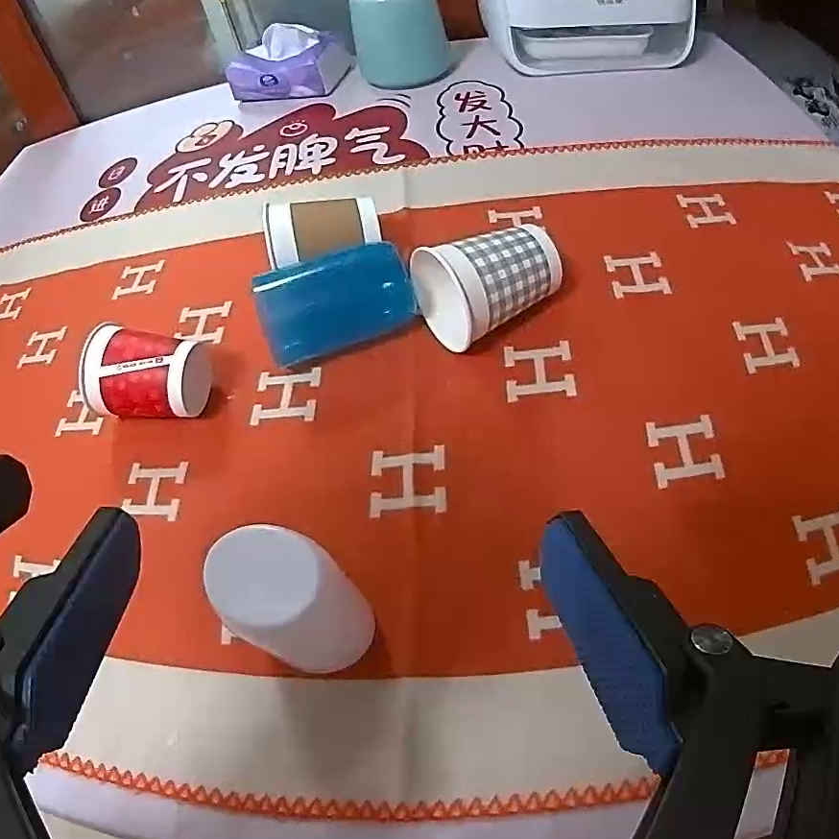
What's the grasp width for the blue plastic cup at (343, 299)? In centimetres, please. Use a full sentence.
Edge to edge, the blue plastic cup at (343, 299) spans 6.7 centimetres.
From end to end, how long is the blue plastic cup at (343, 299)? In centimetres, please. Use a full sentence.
Measured end to end, the blue plastic cup at (343, 299) is approximately 10.4 centimetres.
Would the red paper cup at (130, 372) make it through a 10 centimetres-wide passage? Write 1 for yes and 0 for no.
1
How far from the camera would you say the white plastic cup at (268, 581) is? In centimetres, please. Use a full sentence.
The white plastic cup at (268, 581) sits 24.1 centimetres from the camera.
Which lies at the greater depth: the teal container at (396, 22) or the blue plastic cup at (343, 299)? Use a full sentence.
For the teal container at (396, 22) versus the blue plastic cup at (343, 299), the deeper object is the teal container.
